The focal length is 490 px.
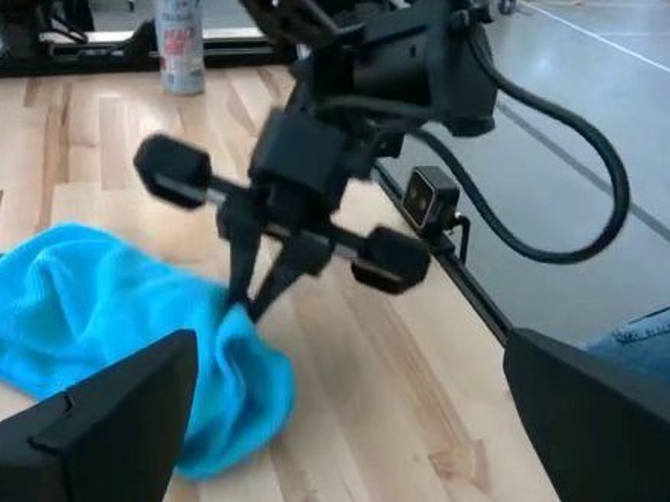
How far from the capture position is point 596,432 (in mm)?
81

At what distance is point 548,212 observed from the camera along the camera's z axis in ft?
6.98

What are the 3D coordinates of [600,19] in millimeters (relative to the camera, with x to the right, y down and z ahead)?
(2349, -2057, 4503)

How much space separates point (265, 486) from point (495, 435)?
0.15 metres

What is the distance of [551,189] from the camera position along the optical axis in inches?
89.47

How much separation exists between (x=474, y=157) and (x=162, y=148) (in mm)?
2308

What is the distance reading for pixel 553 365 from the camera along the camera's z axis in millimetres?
91

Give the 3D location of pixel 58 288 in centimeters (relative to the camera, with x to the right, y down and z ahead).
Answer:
(-18.2, 2.5, 31.4)

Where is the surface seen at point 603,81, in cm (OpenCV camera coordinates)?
(177.1, -112.1, 335.3)

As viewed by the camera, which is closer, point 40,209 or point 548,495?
point 548,495

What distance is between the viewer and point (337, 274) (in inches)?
16.18

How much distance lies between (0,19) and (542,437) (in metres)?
0.77

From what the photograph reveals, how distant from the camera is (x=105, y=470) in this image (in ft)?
0.22

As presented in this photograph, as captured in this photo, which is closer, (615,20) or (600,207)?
(600,207)

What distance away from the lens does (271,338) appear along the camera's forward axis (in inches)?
13.84

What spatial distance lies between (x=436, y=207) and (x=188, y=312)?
0.24m

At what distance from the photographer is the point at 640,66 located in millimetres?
3651

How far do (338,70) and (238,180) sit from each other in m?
0.22

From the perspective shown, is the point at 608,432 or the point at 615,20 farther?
the point at 615,20

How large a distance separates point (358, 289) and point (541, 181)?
7.053 ft

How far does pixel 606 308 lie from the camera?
5.646 feet

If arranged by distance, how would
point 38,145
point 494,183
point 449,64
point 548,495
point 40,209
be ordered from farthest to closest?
point 494,183
point 38,145
point 40,209
point 548,495
point 449,64

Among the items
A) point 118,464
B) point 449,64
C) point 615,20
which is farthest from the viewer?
point 615,20
